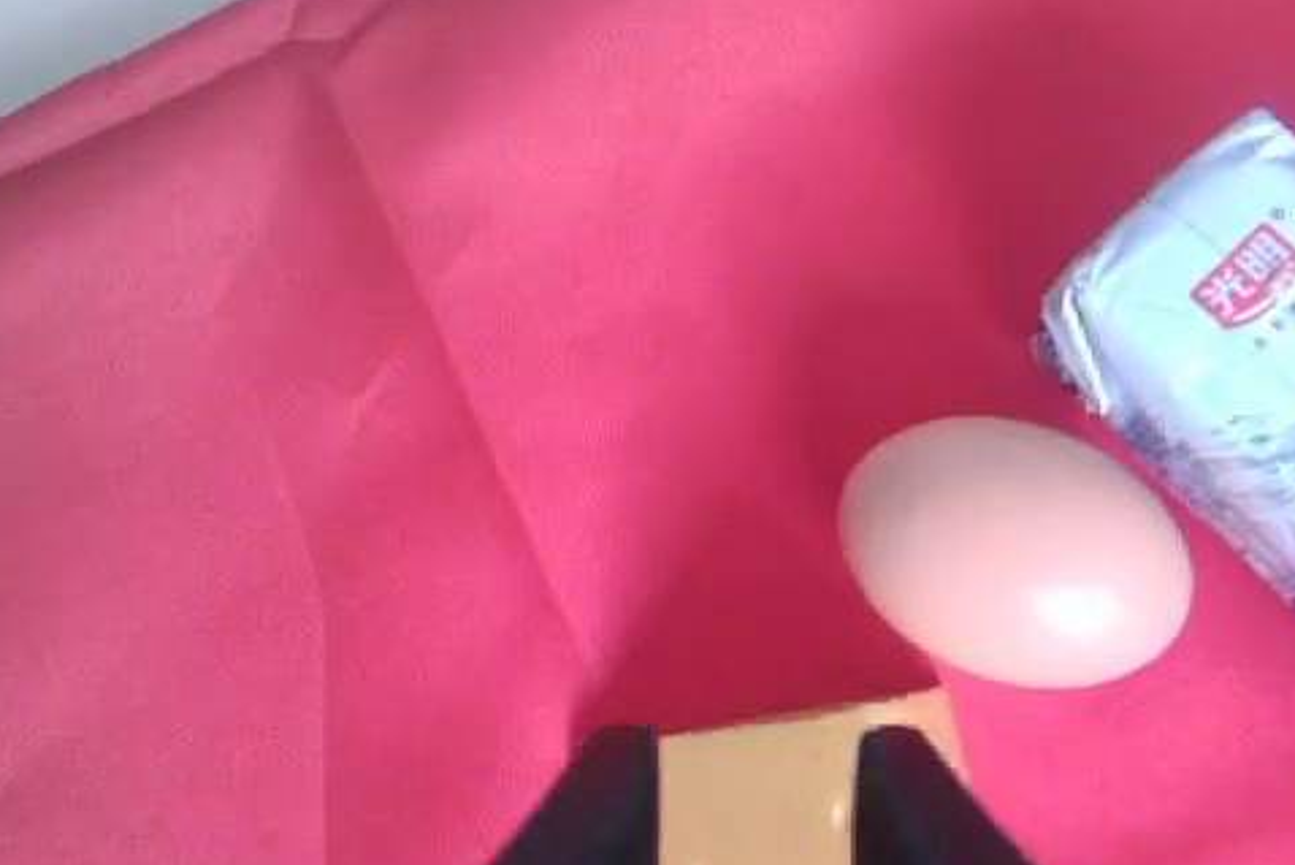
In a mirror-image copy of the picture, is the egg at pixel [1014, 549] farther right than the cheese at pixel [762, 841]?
no
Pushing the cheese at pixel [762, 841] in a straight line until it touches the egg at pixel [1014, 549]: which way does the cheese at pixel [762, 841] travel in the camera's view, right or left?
right
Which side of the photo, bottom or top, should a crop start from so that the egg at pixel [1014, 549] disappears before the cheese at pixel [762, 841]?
top
